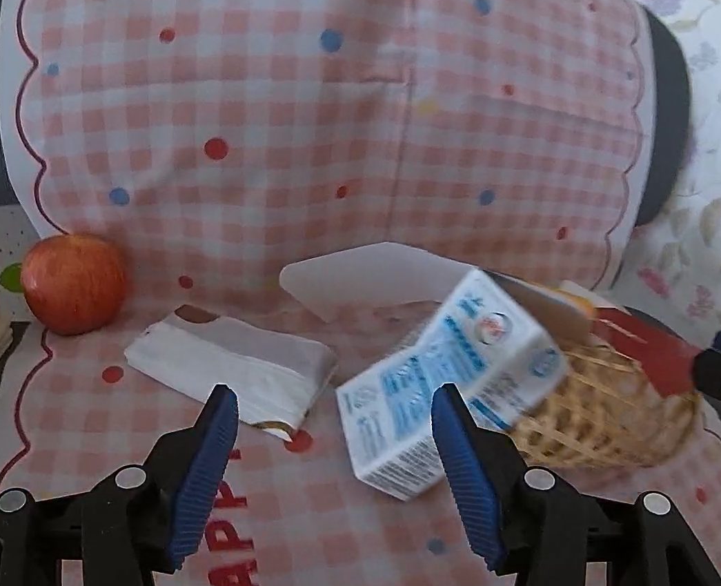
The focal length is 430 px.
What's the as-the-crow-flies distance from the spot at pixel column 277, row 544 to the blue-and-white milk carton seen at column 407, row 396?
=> about 3.7 in
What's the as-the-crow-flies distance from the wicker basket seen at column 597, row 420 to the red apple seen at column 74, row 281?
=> about 12.7 in
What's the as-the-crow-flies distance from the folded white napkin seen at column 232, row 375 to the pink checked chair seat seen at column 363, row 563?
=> about 5.1 in
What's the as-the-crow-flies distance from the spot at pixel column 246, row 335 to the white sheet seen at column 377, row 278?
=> about 5.1 in
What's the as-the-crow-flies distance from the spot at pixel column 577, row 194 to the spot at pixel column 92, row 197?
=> about 16.6 in
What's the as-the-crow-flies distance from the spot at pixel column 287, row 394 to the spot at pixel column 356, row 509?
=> about 2.9 in
